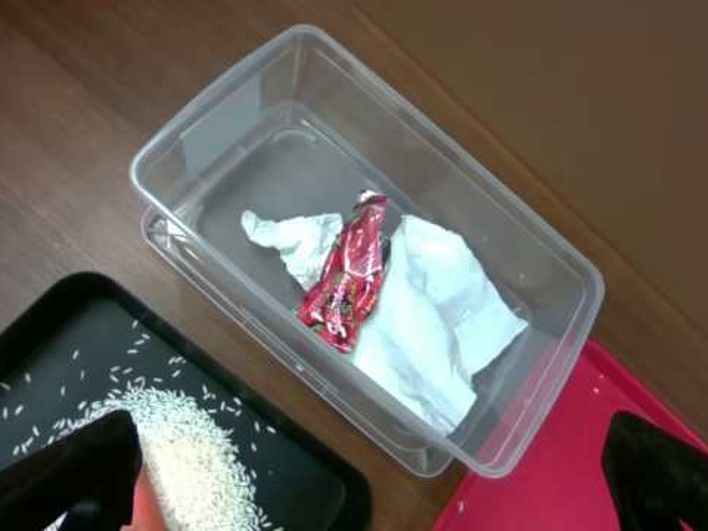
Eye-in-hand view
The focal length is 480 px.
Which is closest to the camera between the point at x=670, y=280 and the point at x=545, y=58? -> point at x=545, y=58
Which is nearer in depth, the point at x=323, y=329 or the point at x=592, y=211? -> point at x=323, y=329
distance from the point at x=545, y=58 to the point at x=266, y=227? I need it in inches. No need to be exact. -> 11
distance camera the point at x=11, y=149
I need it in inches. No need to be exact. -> 15
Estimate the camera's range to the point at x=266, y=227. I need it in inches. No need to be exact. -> 16
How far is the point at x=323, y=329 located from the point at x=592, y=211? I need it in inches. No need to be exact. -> 13
